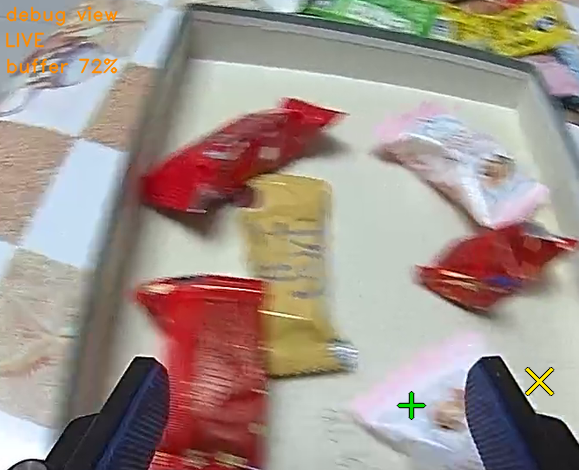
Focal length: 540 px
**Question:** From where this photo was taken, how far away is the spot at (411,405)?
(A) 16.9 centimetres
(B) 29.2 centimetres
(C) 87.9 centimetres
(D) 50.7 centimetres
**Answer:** A

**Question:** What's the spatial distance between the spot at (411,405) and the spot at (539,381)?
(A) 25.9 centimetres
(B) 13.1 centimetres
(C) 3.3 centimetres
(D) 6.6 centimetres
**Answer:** D

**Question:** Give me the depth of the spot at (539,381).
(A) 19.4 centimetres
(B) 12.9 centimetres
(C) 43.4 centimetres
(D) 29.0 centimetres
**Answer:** A

